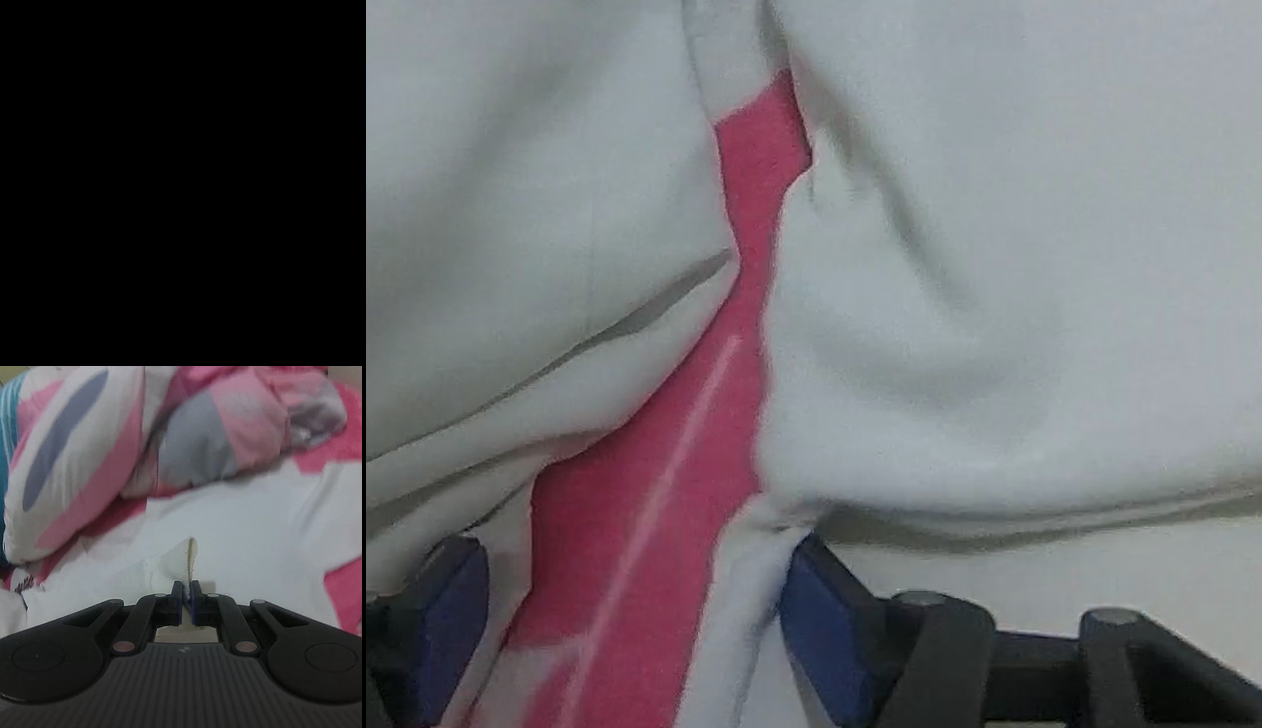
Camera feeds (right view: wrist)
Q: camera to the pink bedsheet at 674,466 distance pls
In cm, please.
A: Somewhere near 17.0 centimetres.
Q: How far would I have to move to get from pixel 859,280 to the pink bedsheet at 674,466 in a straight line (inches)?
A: It comes to 2.0 inches.
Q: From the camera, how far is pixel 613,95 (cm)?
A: About 17.6 centimetres from the camera.
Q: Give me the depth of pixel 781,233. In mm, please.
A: Roughly 182 millimetres from the viewpoint.
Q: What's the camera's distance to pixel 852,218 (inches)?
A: It's about 7.1 inches away.
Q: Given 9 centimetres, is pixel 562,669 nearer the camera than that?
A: no
